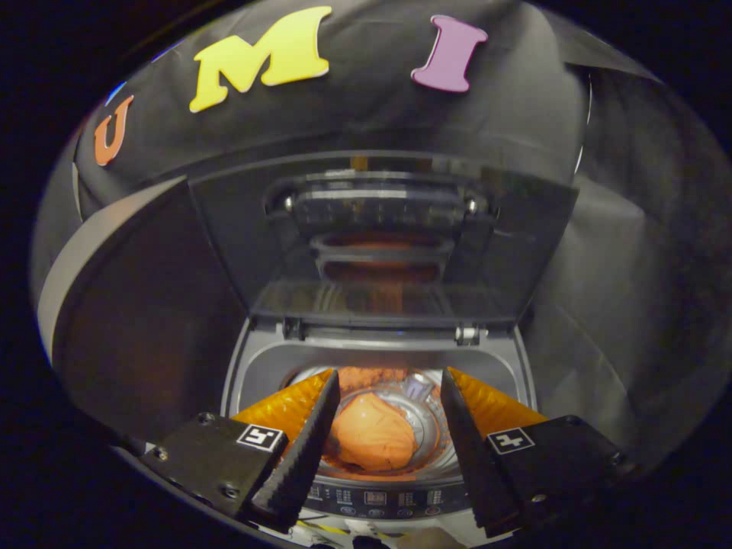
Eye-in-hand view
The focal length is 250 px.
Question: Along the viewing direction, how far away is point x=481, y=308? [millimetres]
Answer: 278 mm

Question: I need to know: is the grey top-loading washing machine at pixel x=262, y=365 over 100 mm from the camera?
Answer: yes

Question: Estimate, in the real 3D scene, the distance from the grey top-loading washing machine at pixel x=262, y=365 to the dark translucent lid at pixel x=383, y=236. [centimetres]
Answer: 25.4 cm

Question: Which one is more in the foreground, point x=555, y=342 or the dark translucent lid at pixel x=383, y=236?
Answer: the dark translucent lid at pixel x=383, y=236

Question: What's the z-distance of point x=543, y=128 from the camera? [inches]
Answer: 14.1 in

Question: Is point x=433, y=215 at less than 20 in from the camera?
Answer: yes

